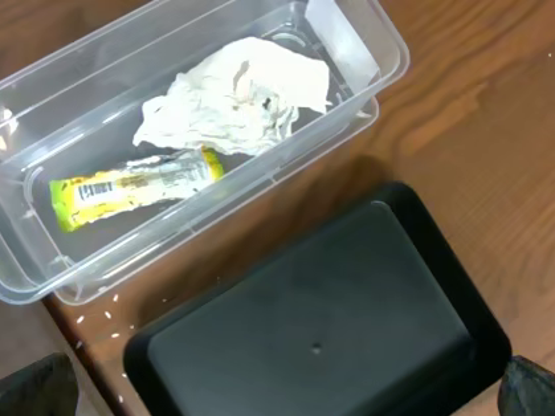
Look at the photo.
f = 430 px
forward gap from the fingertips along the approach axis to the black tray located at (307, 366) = 219 mm.
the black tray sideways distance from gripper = 21 mm to the right.
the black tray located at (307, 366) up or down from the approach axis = Down.
